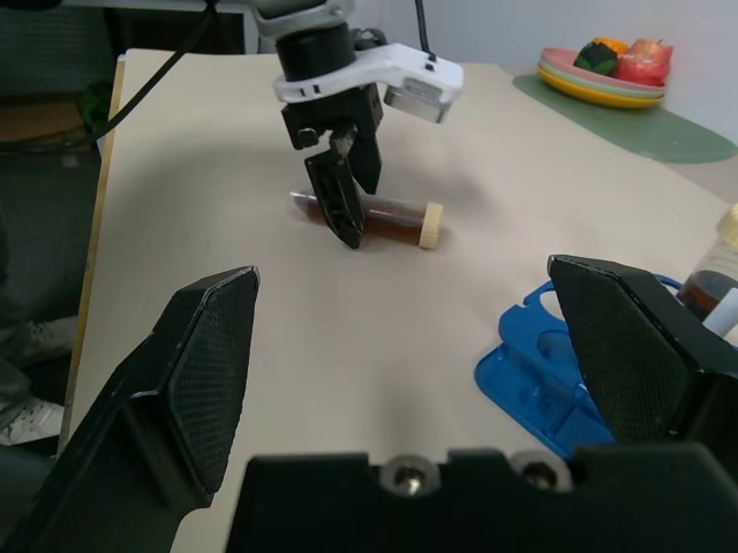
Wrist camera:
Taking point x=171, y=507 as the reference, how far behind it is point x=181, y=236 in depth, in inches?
9.8 in
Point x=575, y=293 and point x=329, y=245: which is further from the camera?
Point x=329, y=245
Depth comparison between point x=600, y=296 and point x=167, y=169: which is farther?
Point x=167, y=169
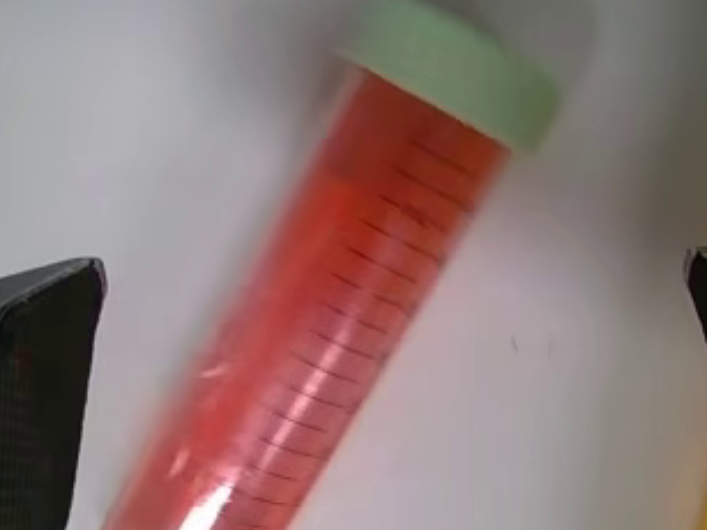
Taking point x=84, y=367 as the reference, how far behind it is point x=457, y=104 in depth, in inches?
1.3 in
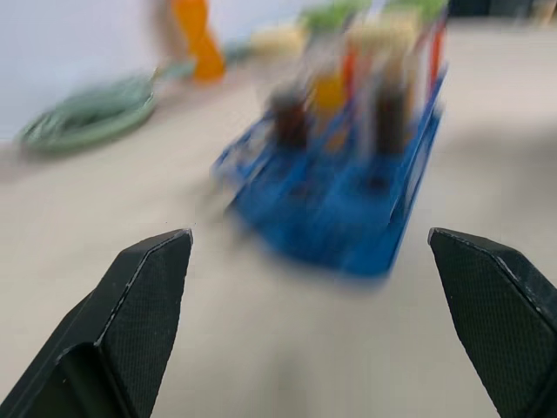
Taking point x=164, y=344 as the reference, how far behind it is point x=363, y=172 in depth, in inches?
5.0 in
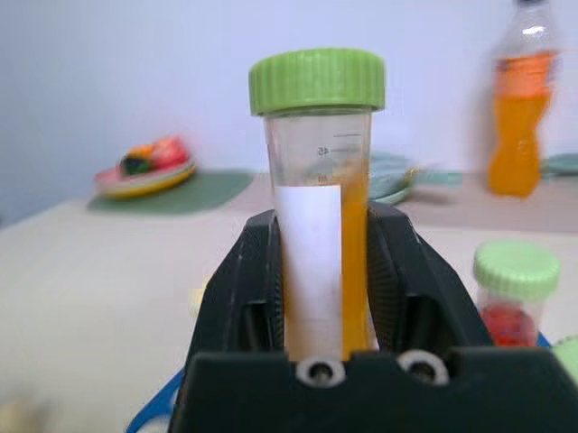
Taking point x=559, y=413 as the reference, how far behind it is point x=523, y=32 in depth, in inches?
14.3 in
